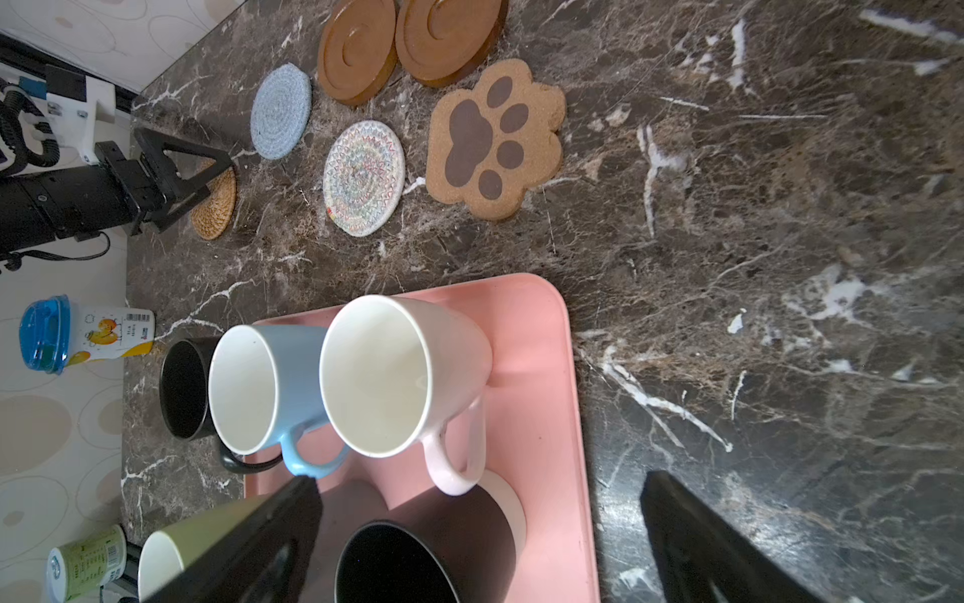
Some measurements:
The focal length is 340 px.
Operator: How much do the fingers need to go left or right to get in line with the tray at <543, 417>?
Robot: To be in line with the tray at <543, 417>, the fingertips should slide 1.8 inches right.
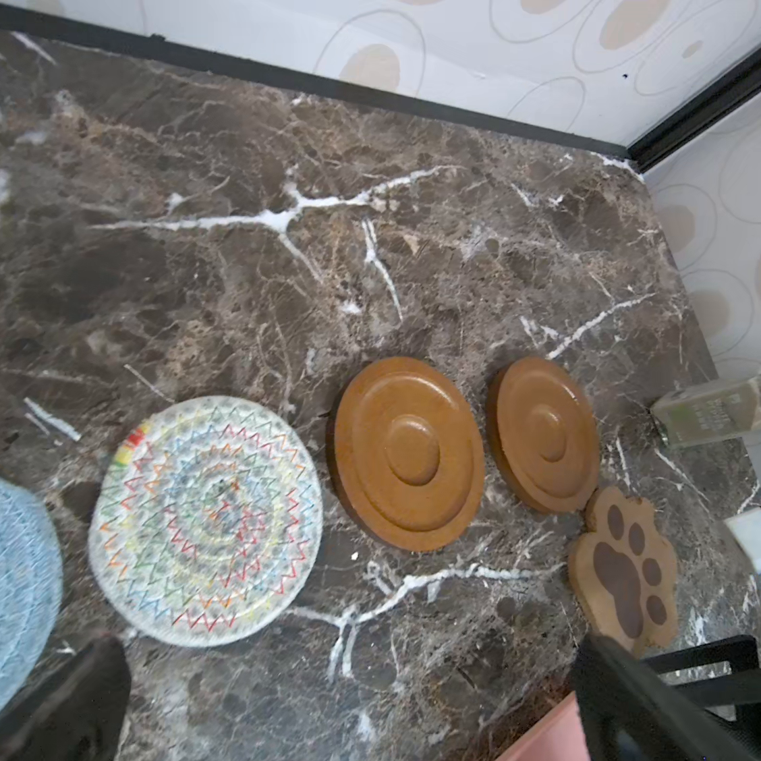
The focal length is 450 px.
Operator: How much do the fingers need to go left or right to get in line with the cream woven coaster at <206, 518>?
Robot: To be in line with the cream woven coaster at <206, 518>, the fingertips should slide 2.6 inches left.
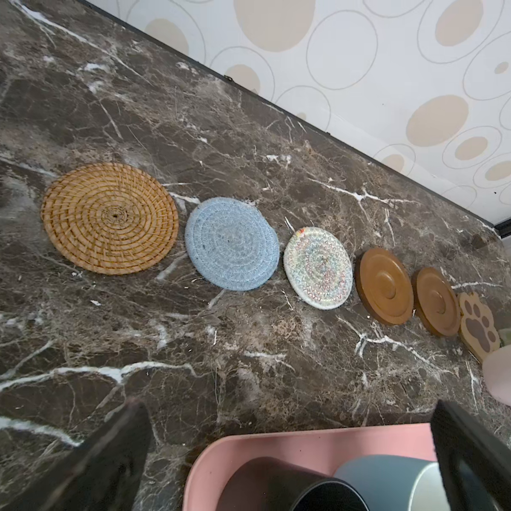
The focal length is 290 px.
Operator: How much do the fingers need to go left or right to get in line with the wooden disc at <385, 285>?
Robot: To be in line with the wooden disc at <385, 285>, the fingertips should slide 5.6 inches right.
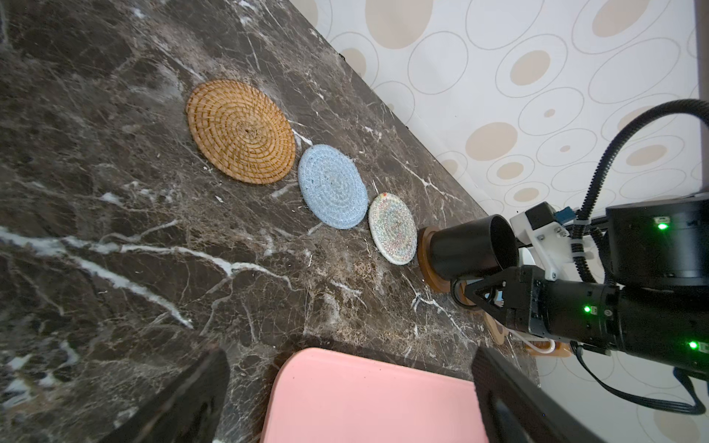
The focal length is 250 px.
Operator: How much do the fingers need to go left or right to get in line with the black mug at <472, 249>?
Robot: To be in line with the black mug at <472, 249>, the fingertips should slide 6.7 inches right.
